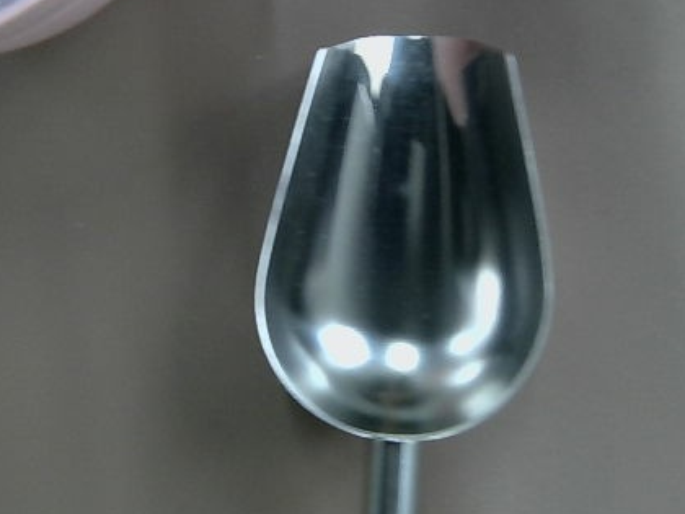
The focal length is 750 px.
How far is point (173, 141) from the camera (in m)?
0.305
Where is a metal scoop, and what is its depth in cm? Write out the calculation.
Position in the image: (402, 270)
Opposite edges: (256, 323), (547, 323)
Size in the image = 547 - 256 = 291 px
Physical size ≈ 9.9 cm
Depth = focal length * physical size / size in the image = 750 * 9.9 / 291 = 25.5 cm
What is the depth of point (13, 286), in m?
0.313
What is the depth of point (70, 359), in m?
0.310
